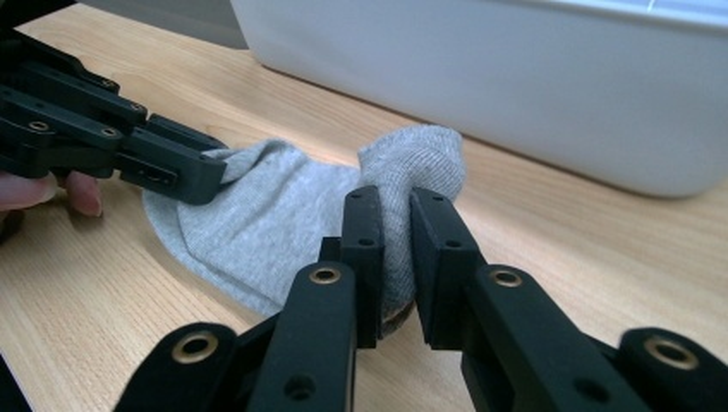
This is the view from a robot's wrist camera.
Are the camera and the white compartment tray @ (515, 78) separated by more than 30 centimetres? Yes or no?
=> No.
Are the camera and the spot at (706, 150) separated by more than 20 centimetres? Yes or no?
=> No.
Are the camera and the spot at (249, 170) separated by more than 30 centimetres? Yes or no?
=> No.
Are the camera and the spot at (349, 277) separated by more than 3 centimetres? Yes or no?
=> Yes.
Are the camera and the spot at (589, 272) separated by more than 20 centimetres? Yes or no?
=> No.
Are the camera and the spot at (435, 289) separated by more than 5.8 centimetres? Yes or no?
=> Yes.
